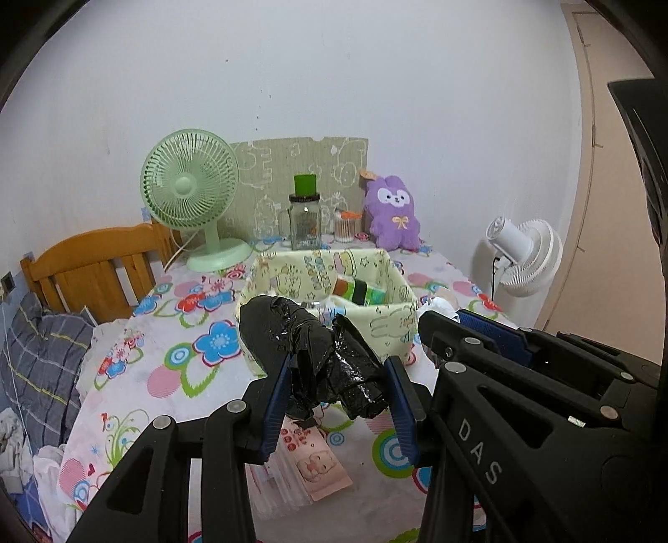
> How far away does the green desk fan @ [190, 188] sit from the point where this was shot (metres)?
0.401 metres.
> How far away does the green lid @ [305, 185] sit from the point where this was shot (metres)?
0.541 metres.
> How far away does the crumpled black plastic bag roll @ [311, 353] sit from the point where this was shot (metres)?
0.102 metres.
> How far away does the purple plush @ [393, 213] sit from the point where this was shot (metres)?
0.615 metres.
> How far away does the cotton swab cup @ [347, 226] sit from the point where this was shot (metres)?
0.655 metres.
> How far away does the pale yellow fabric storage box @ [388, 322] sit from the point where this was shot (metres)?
0.265 metres.
